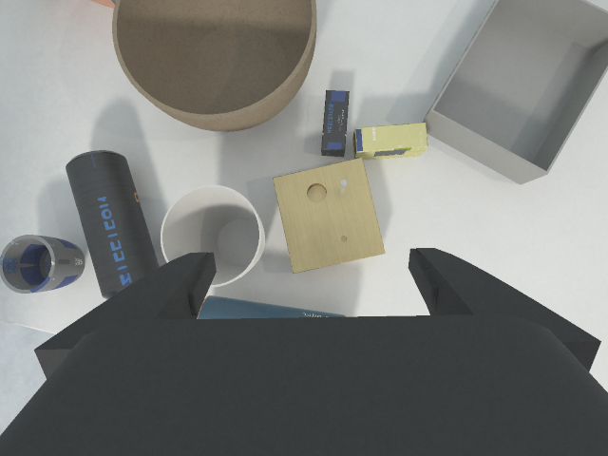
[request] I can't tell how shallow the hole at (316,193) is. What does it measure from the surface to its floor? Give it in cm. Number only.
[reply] 1.0
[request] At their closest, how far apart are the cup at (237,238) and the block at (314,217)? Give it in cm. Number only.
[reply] 1.8
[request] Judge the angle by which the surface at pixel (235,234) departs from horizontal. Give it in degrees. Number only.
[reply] 0
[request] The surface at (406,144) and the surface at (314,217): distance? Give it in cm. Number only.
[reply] 10.7
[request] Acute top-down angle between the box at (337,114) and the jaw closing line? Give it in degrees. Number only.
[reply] 84
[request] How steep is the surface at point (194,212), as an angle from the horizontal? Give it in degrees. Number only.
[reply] 82
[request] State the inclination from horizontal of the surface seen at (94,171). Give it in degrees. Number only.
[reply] 20
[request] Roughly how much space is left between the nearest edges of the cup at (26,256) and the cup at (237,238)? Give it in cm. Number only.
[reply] 12.5
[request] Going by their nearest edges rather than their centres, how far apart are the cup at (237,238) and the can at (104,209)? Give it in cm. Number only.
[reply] 4.7
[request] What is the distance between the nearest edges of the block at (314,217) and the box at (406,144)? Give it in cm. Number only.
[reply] 0.6
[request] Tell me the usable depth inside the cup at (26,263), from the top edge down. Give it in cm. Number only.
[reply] 4.4
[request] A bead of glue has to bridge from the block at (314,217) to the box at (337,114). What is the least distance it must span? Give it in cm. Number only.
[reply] 1.3
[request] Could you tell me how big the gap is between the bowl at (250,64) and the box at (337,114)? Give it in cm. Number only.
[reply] 2.6
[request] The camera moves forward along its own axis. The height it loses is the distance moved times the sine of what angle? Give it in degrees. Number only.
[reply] 84
